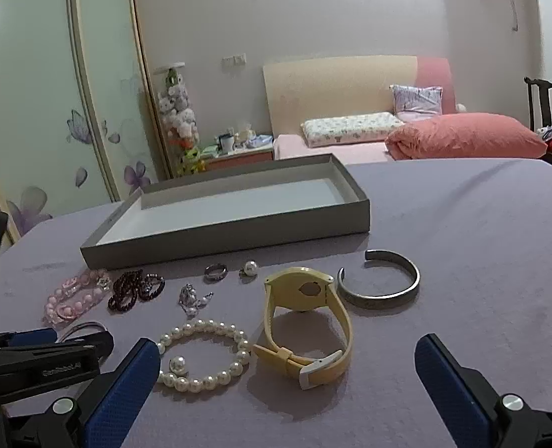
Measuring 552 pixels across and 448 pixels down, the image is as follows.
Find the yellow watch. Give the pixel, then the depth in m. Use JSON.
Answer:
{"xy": [306, 321], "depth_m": 0.208}

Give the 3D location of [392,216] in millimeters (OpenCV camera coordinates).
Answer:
(129, -10, 327)

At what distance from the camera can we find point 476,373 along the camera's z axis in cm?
6.8

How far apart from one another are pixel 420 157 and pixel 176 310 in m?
1.17

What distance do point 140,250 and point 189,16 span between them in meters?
2.31

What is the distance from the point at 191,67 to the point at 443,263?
2.33 m

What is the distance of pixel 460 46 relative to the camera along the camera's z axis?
1898 millimetres

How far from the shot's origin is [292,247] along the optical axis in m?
0.30

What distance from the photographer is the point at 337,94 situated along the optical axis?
2089 mm

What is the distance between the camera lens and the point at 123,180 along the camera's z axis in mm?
1674

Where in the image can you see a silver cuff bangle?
(378, 281)

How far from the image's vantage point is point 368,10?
1.85 m

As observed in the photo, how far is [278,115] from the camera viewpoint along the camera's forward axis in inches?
85.22

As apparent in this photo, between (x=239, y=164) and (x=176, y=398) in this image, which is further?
(x=239, y=164)

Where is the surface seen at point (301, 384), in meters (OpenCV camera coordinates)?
(0.013, 0.087, 0.151)

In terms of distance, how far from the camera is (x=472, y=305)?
0.18 metres

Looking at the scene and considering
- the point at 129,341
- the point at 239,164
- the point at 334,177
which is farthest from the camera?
the point at 239,164

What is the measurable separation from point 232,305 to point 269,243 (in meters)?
0.09

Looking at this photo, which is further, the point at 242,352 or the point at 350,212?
the point at 350,212
